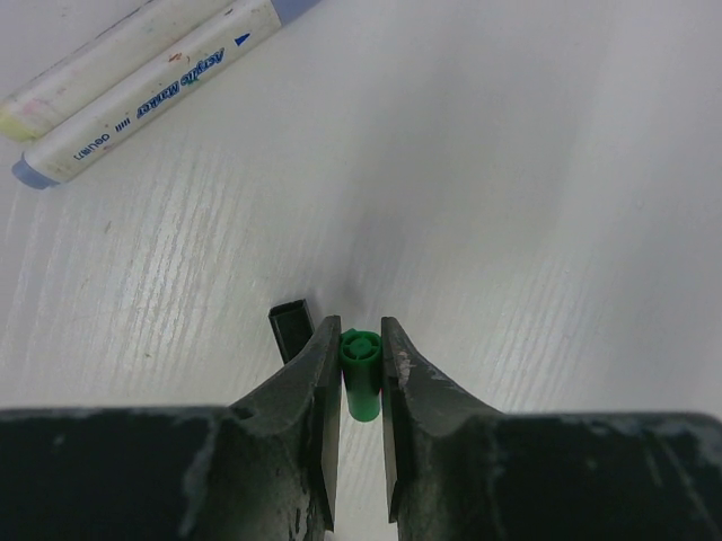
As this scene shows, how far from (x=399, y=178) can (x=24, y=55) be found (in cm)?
12.1

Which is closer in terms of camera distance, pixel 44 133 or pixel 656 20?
pixel 44 133

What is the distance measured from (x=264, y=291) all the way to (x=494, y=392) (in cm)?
9.7

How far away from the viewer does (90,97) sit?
0.426 feet

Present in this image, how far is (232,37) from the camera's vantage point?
0.131 metres

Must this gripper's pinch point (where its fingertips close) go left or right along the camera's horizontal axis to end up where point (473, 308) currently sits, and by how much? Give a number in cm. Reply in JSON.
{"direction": "right", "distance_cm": 4.2}

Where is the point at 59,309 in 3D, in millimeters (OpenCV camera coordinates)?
(-104, 13, 146)

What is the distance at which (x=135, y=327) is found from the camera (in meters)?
0.151

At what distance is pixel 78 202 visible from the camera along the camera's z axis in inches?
5.54

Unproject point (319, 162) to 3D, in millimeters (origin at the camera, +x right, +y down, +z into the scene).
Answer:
(-16, -36, 148)

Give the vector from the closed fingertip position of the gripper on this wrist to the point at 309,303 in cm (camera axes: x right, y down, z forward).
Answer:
(-1.8, -0.7, 0.8)

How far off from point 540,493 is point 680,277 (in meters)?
0.183

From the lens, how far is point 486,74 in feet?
0.491

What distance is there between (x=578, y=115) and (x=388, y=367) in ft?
0.391

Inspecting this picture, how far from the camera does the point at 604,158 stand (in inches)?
6.32

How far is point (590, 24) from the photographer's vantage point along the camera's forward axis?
151 mm

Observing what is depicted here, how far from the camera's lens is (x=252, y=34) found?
0.134 m

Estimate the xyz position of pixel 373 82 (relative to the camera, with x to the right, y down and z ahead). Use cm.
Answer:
(0.2, -6.2, 14.6)

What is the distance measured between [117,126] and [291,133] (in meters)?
0.053

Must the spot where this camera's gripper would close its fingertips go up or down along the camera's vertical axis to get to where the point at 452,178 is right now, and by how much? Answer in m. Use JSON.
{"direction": "up", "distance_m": 0.051}

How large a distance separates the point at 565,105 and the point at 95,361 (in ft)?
0.616

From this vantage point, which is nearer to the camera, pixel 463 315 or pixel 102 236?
pixel 102 236

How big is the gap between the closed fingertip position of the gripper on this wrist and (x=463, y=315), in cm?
4.1

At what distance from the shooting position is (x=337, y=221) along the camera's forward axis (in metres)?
0.153
